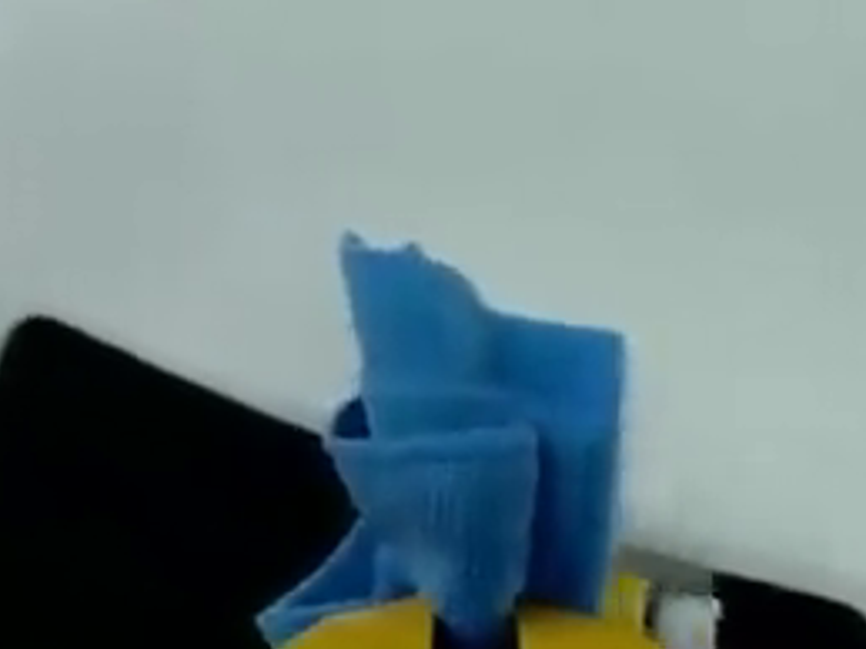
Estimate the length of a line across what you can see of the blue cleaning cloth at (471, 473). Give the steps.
True size ≈ 4.4 cm
Opposite edges: (329, 441), (609, 505)
Size in pixels = √((609 − 329)² + (505 − 441)²) = 287 px
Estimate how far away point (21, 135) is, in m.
0.204
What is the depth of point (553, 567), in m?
0.103
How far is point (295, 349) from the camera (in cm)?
15.9
